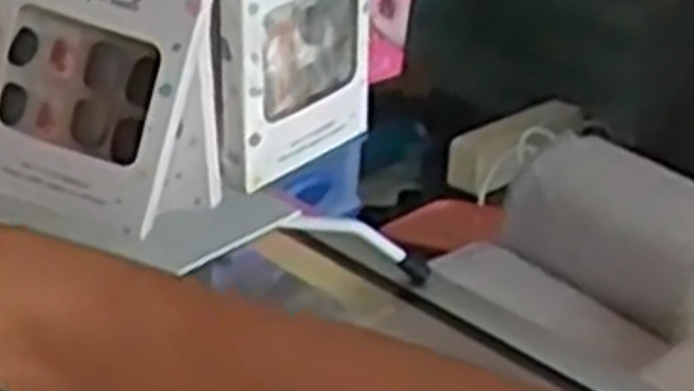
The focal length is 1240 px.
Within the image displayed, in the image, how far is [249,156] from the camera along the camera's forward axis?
0.463 metres

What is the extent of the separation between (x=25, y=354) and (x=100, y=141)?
154 millimetres

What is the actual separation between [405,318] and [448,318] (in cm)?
2.0

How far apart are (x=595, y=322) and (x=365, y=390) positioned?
0.525 meters

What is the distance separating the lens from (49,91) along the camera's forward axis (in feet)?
1.362

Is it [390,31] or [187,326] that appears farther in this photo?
[390,31]

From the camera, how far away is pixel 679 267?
0.750 meters

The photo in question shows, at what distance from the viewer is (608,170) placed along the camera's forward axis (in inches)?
31.24

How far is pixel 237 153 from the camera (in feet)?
1.516

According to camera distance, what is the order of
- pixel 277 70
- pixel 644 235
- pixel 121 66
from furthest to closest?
pixel 644 235 → pixel 277 70 → pixel 121 66

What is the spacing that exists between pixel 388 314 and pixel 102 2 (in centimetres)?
24.6

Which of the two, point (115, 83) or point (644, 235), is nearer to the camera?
point (115, 83)

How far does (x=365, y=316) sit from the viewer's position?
0.599m

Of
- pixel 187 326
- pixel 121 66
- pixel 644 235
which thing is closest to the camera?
pixel 187 326

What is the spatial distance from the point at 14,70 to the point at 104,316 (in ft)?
0.539

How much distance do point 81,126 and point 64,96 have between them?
0.039 feet

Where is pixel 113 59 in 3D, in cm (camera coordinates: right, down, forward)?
(-7.8, -4.6, 40.7)

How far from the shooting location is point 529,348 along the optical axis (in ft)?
1.823

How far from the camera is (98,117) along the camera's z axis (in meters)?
0.416

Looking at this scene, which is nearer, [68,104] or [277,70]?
[68,104]

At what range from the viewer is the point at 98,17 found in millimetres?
397

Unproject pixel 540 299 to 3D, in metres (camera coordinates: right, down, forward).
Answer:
(0.121, 0.065, 0.804)

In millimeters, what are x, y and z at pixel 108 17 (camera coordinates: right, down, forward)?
(-78, -58, 397)
